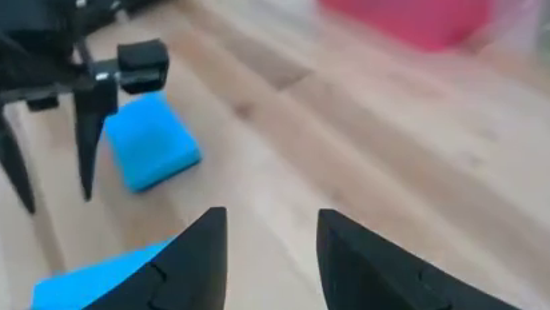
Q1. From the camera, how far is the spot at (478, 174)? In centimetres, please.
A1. 29.4 centimetres

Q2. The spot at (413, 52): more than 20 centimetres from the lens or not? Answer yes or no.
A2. yes

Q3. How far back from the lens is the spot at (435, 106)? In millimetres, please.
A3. 341 millimetres

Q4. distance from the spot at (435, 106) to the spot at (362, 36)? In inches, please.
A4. 4.5 inches

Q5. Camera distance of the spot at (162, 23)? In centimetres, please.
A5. 53.0 centimetres

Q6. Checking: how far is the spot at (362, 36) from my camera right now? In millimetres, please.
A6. 419 millimetres

